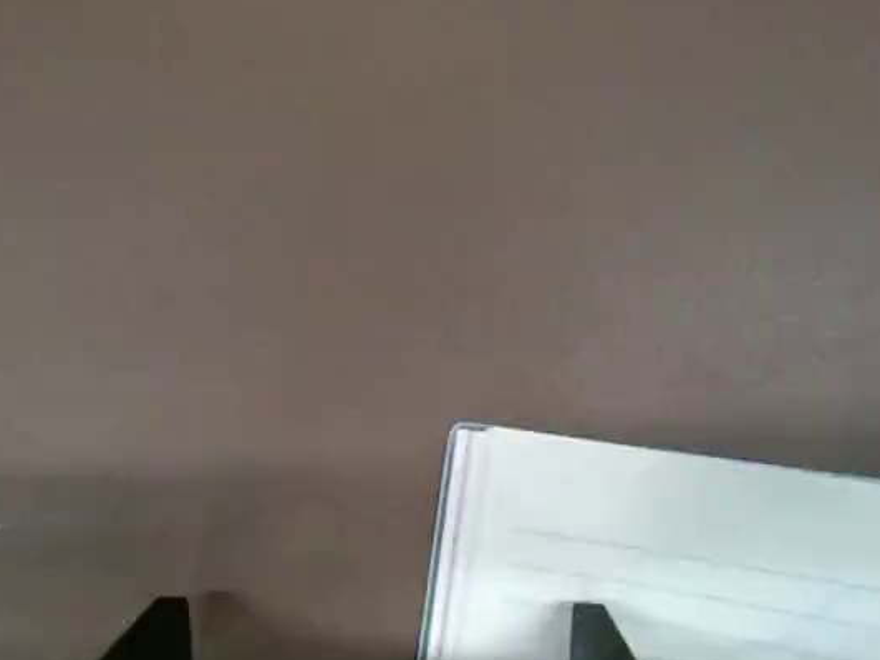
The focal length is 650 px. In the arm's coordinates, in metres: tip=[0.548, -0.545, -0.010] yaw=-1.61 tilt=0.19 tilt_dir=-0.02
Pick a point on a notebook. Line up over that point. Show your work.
Notebook: pixel (776, 589)
Where the gripper would land: (383, 609)
Offset right in the picture ≈ 0.088 m
Offset up in the picture ≈ 0.007 m
Picture right, in the arm's axes = (cos(yaw), sin(yaw)) = (cos(-1.61), sin(-1.61)) = (-0.039, -0.999)
Picture up, in the arm's axes = (-sin(yaw), cos(yaw)) = (0.999, -0.039)
Move = offset right · picture right + offset up · picture up = 0.088 · (-0.039, -0.999) + 0.007 · (0.999, -0.039) = (0.004, -0.088) m
Target = tip + move = (0.548, -0.545) + (0.004, -0.088) = (0.552, -0.633) m
Length of the move = √(0.004² + (-0.088)²) = 0.088 m
Lined up before moving (within 0.02 m)? 0.088 ≥ 0.02, so no
